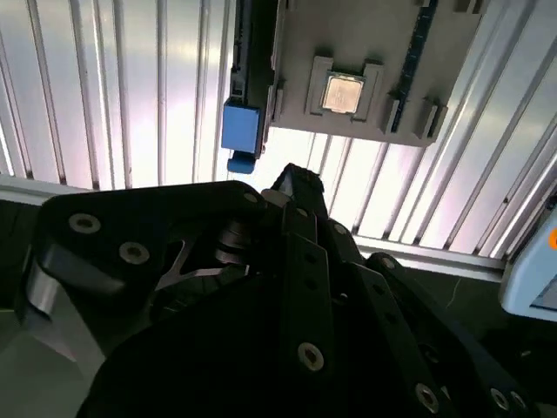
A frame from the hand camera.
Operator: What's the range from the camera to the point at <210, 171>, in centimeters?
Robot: About 39.8 centimeters
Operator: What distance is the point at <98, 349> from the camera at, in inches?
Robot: About 2.6 inches
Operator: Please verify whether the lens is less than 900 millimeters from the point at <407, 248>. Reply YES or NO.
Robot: YES
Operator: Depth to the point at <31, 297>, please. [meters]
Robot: About 0.075 meters
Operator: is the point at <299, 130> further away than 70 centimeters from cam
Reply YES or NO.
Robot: NO
